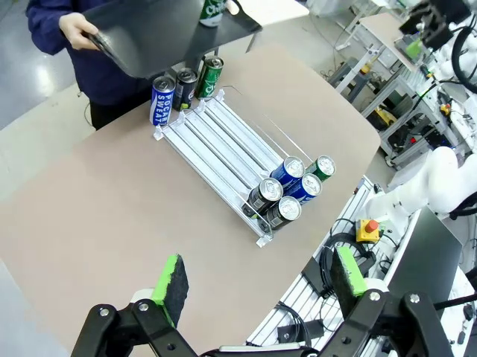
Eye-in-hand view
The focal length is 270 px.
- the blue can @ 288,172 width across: 0.065 m
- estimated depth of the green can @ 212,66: 0.632 m
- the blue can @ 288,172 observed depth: 0.555 m
